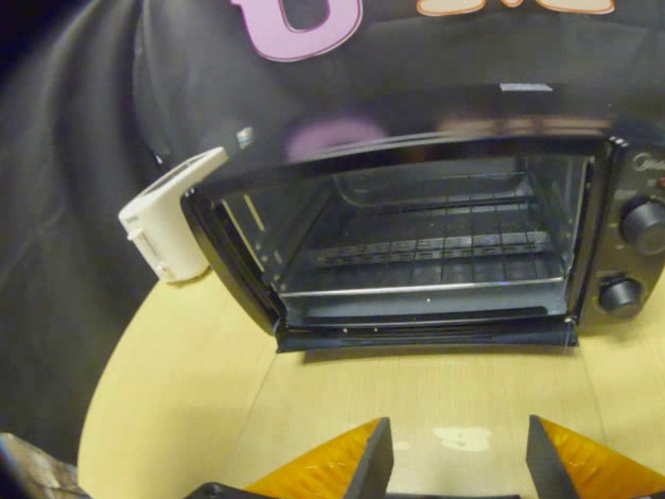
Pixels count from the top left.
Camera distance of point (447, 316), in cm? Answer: 25.9cm
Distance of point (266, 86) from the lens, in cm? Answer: 66.9cm
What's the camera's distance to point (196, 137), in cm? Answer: 79.2cm
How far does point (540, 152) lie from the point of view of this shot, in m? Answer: 0.153m
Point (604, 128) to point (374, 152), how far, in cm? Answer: 13.2cm
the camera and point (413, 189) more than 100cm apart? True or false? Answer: false
